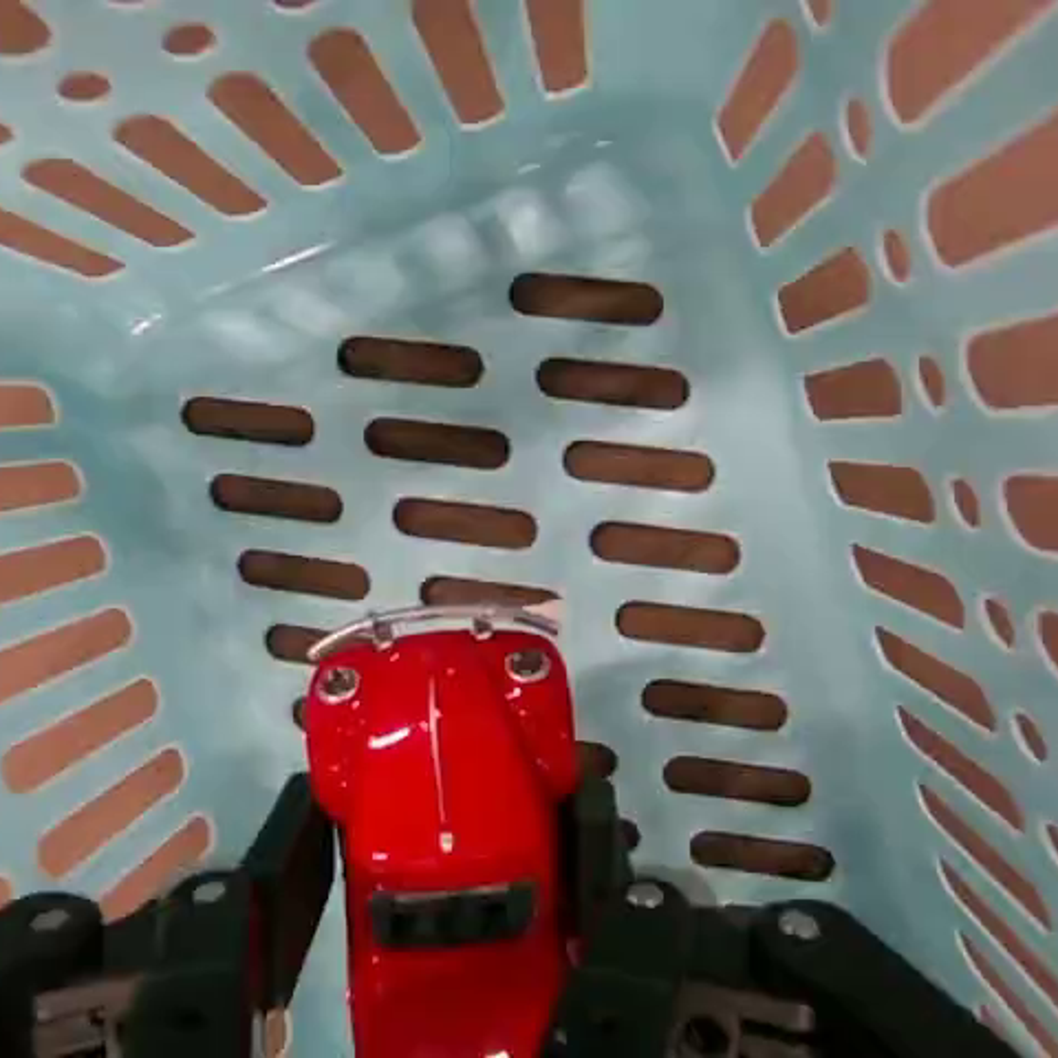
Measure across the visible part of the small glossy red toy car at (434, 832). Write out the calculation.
Physical size ≈ 3.3 cm
Opposite edges: (338, 832), (558, 832)
Size in pixels = 558 - 338 = 220 px
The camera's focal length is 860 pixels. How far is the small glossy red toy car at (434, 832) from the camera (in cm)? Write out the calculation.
Distance = focal length · physical size / size in pixels = 860 · 3.3 / 220 = 12.9 cm
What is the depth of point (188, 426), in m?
0.229
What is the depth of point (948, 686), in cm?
16.5
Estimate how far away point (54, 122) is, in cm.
14.2
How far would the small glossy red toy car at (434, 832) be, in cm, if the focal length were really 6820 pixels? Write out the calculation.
Distance = focal length · physical size / size in pixels = 6820 · 3.3 / 220 = 102.3 cm
